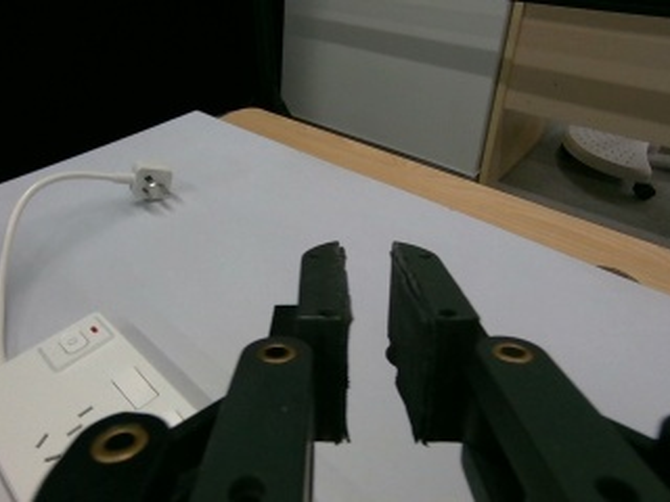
How far is the point at <160, 160> from where the picture was taken, in m? roughly 0.528m
I'd like the distance from the camera to the point at <430, 195>. (Unit: m) roughly 0.495m
Depth-wise, the point at <24, 300> or the point at <604, 88>: which comes first? the point at <24, 300>
Estimate the camera's range to the point at <537, 394>. (Unit: m) roughly 0.062m
